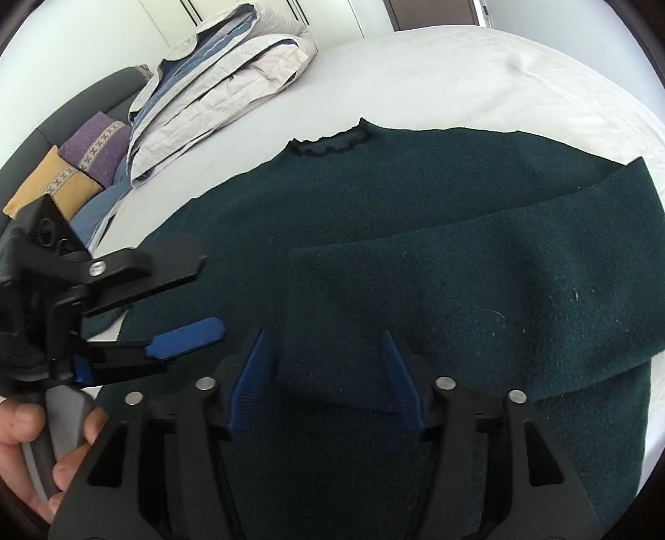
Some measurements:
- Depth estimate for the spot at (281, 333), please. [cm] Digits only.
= 15.0
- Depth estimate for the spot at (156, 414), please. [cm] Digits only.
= 6.0
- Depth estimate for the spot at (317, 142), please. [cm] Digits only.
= 26.1
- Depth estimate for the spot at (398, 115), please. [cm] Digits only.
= 25.9
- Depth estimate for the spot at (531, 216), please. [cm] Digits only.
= 12.4
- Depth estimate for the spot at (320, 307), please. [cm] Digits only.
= 14.8
